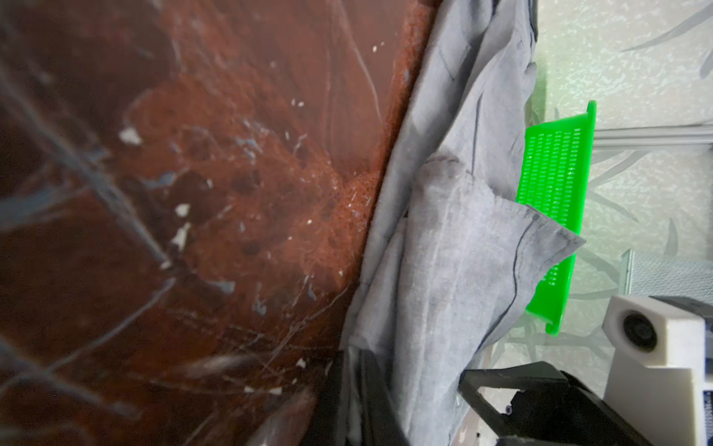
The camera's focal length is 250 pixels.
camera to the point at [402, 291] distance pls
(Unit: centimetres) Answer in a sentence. In camera coordinates, the point at [402, 291] has a depth of 9.9 centimetres.
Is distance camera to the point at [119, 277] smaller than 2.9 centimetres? no
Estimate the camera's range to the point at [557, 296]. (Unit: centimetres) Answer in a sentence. From the viewpoint of this photo, the point at [557, 296] is 36.1 centimetres away.
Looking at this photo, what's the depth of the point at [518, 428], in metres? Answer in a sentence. In camera coordinates, the point at [518, 428] has a depth of 0.187 metres.
